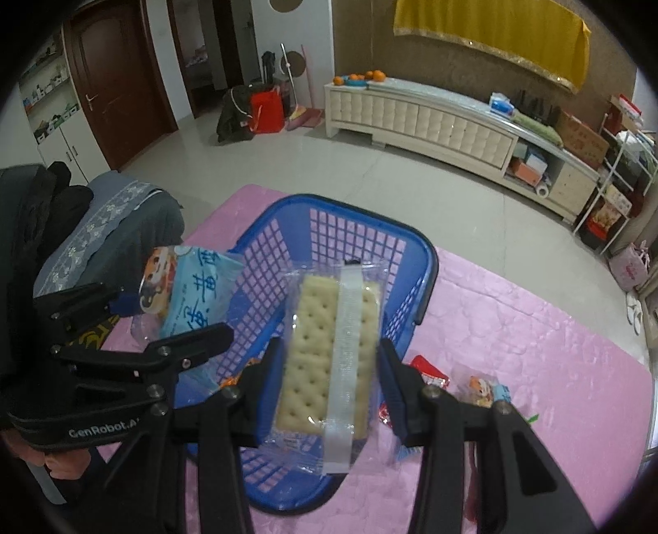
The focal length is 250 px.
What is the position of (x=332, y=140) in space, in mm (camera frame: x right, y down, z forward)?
(10, -889, 1447)

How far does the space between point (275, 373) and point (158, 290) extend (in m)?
0.101

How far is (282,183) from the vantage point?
1.210m

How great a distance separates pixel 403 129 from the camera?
47.50 inches

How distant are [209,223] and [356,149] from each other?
1213 millimetres

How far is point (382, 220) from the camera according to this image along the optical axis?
0.779 ft

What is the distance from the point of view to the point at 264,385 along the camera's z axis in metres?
0.079

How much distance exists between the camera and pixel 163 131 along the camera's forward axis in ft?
6.407

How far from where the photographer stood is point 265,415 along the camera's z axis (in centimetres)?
7.2

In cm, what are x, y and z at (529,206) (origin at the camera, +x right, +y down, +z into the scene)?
(114.6, -41.8, 107.8)

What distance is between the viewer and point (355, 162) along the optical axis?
128.1 centimetres

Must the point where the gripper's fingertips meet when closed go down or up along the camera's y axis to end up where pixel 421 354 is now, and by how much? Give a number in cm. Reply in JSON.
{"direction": "down", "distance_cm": 5.6}

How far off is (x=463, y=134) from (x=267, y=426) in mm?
1466

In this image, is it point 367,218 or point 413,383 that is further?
point 367,218

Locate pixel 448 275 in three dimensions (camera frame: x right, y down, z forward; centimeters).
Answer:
(17.7, -0.6, 34.9)

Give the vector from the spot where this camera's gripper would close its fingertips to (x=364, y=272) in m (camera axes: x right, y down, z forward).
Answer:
(0.017, -0.040, 0.003)

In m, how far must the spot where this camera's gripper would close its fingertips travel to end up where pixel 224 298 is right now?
0.069

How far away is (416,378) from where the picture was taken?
8.5 cm

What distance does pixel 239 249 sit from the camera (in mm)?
230

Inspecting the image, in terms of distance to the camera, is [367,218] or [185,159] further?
[185,159]

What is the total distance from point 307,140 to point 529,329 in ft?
5.233

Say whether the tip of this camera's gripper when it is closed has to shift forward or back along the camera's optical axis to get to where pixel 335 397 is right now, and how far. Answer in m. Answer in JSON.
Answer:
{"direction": "back", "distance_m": 0.029}

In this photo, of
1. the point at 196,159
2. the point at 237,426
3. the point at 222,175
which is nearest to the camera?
the point at 237,426

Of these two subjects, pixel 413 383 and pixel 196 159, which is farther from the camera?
pixel 196 159

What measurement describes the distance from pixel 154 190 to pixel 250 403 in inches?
29.68

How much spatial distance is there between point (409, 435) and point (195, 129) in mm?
2749

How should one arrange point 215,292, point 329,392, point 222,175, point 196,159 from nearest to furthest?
point 329,392
point 215,292
point 222,175
point 196,159
